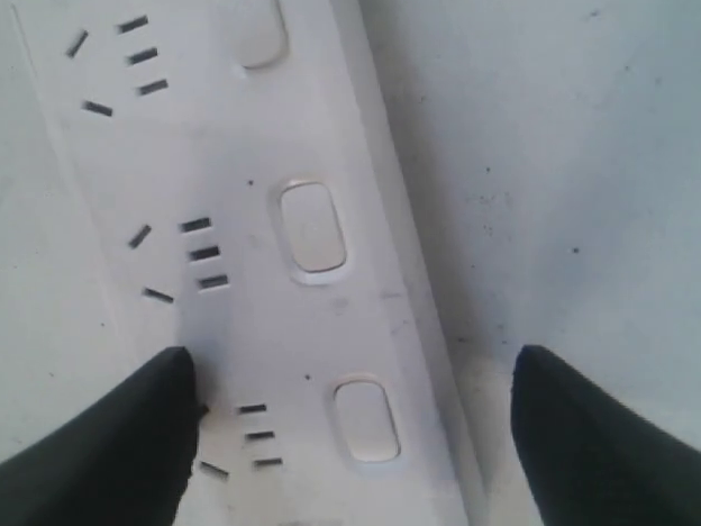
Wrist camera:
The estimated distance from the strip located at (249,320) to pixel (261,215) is 2.3 cm.
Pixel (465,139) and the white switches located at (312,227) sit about 4.2 cm from each other.
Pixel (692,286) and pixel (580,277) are 2.2 cm apart.
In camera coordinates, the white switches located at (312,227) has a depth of 11.1 cm.
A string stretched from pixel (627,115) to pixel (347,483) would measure 9.7 cm.
